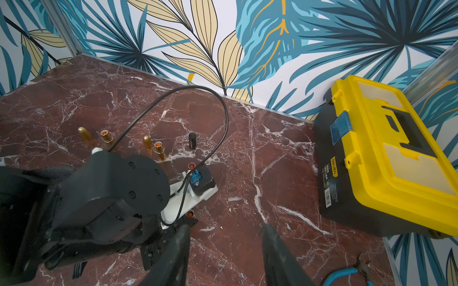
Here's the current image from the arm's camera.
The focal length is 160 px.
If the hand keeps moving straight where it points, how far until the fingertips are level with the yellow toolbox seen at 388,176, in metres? 0.149 m
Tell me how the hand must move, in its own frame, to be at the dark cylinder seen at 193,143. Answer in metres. left: 0.090 m, then down: 0.115 m, then forward: 0.330 m
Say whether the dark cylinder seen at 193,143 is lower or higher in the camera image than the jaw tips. higher
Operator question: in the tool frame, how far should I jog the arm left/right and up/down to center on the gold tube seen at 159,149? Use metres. left: 0.163 m, then down: 0.106 m
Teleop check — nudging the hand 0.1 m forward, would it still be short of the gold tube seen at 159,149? yes
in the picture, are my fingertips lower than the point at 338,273 no
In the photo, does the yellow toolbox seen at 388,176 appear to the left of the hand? no
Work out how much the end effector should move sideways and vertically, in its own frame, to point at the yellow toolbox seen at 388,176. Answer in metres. right: 0.264 m, then down: 0.076 m
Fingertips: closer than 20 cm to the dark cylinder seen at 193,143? no
